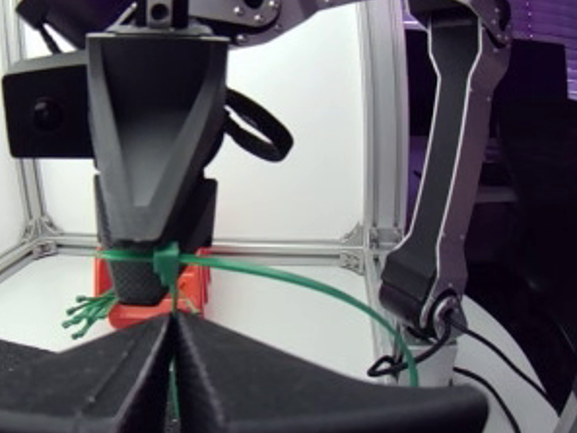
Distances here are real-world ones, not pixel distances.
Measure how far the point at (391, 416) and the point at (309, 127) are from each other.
~76.3 cm
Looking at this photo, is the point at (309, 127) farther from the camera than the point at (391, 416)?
Yes
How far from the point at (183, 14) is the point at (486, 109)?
~33.0 cm
